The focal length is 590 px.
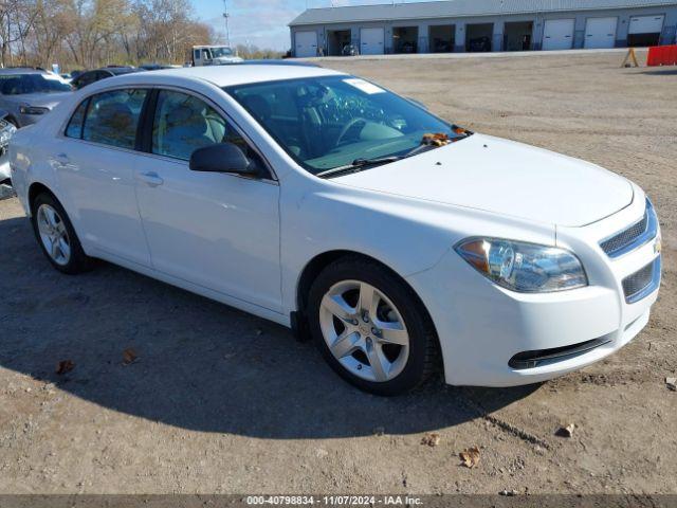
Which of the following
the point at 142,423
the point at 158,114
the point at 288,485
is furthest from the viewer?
the point at 158,114

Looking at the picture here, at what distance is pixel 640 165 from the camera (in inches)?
323

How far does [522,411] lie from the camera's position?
3.12m

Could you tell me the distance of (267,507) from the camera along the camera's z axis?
103 inches

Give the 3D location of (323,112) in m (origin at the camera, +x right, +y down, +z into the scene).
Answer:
(-0.10, -0.94, 3.93)

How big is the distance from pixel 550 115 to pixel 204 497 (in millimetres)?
13229

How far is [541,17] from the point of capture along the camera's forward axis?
63.1 meters

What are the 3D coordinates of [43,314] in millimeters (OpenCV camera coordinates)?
(-2262, 467, 4527)

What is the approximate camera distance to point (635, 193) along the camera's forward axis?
340cm

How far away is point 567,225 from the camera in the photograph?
2.77 metres

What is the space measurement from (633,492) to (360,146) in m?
2.36

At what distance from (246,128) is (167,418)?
5.62 ft

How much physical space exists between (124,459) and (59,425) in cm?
54

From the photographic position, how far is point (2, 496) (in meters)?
2.73

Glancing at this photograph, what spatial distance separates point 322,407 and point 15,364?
6.92ft

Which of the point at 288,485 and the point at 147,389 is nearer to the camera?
the point at 288,485

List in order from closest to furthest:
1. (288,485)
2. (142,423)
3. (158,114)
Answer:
(288,485) < (142,423) < (158,114)

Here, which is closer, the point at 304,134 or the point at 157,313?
the point at 304,134

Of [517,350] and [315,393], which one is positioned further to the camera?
[315,393]

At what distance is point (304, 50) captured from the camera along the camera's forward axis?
7519cm

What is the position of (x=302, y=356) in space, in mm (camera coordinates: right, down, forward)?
(-234, 653, 3773)

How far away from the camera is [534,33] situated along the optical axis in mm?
63594

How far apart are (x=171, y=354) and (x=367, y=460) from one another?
165cm
